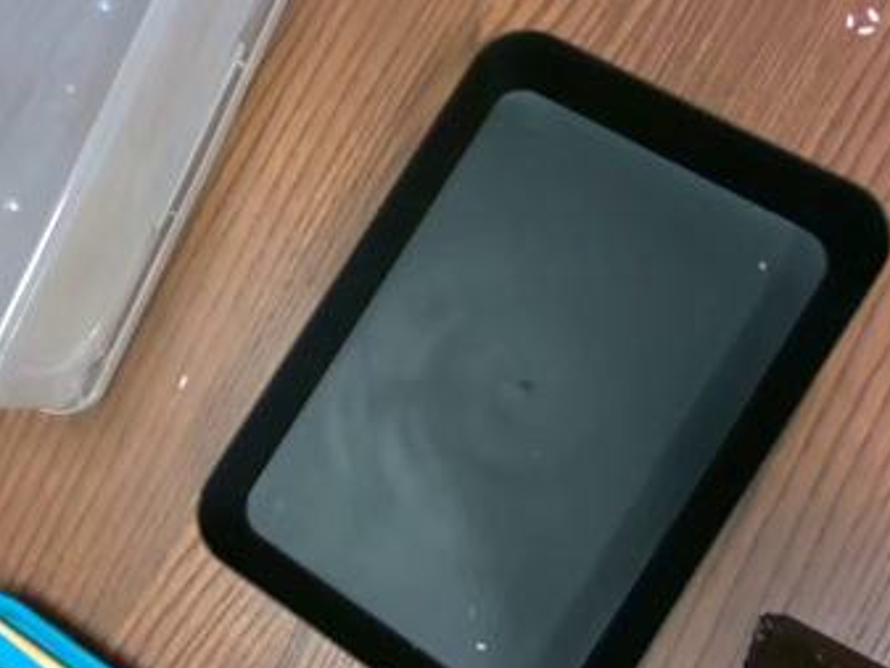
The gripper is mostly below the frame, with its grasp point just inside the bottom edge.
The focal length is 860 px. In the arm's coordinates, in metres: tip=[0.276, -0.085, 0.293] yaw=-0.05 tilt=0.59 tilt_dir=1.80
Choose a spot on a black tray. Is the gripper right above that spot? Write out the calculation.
Black tray: pixel (497, 489)
Spot straight below the gripper: (448, 512)
Offset right in the picture ~ 0.022 m
Offset up in the picture ~ 0.010 m
Picture right, in the arm's axes = (cos(yaw), sin(yaw)) = (cos(-0.05), sin(-0.05)) = (0.999, -0.050)
Picture up, in the arm's axes = (-sin(yaw), cos(yaw)) = (0.050, 0.999)
Move = offset right * picture right + offset up * picture up = 0.022 * (0.999, -0.050) + 0.010 * (0.050, 0.999) = (0.022, 0.009) m
New position = tip + move = (0.276, -0.085) + (0.022, 0.009) = (0.298, -0.076) m
Distance to move = sqrt(0.022**2 + 0.009**2) = 0.024 m
Lined up (within 0.02 m)? 0.024 >= 0.02, so no
